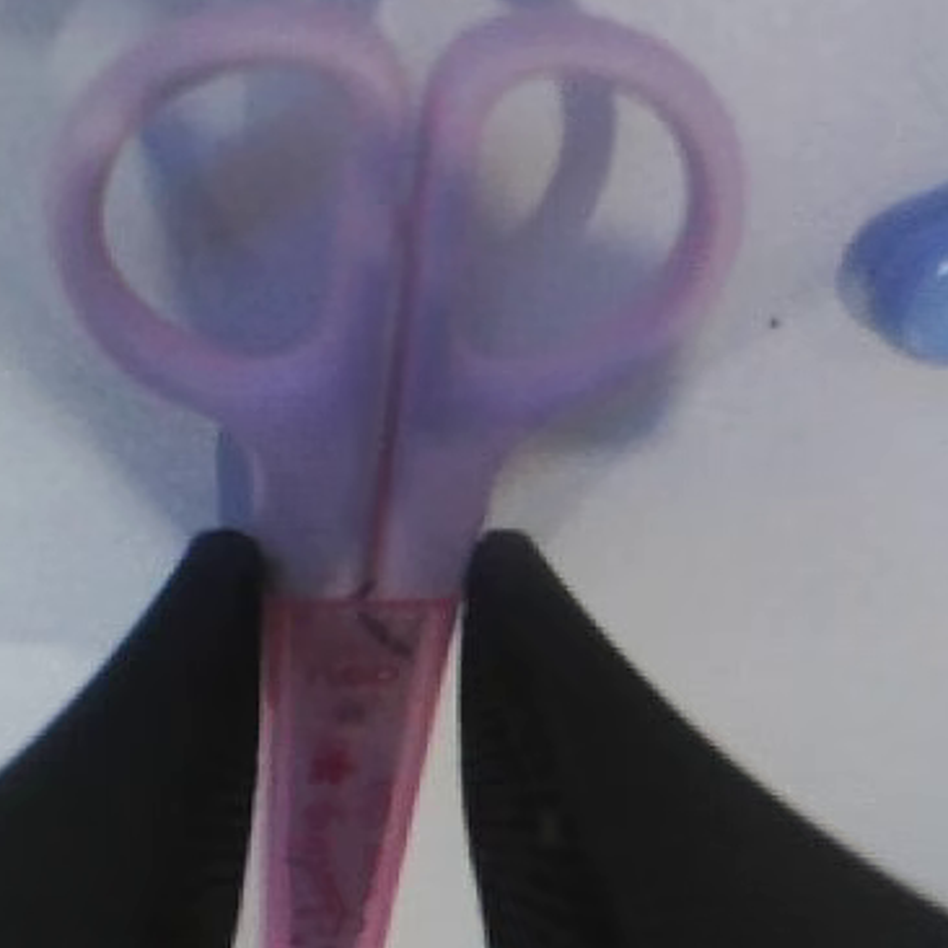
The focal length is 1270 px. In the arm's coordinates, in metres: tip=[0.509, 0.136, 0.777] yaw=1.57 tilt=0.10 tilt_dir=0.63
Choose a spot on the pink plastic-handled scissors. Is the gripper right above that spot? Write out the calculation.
Pink plastic-handled scissors: at (374, 426)
Where the gripper would land: (362, 625)
Gap right in the picture ≈ 0.001 m
Gap up in the picture ≈ 0.019 m
Picture right, in the arm's axes = (cos(yaw), sin(yaw)) = (cos(1.57), sin(1.57)) = (0.001, 1.000)
Picture up, in the arm's axes = (-sin(yaw), cos(yaw)) = (-1.000, 0.001)
Move = gap right × picture right + gap up × picture up = 0.001 × (0.001, 1.000) + 0.019 × (-1.000, 0.001) = (-0.019, 0.001) m
Goal = tip + move = (0.509, 0.136) + (-0.019, 0.001) = (0.490, 0.137) m
Length of the move = √((-0.019)² + 0.001²) = 0.019 m
Lined up (within 0.02 m)? 0.019 < 0.02, so yes
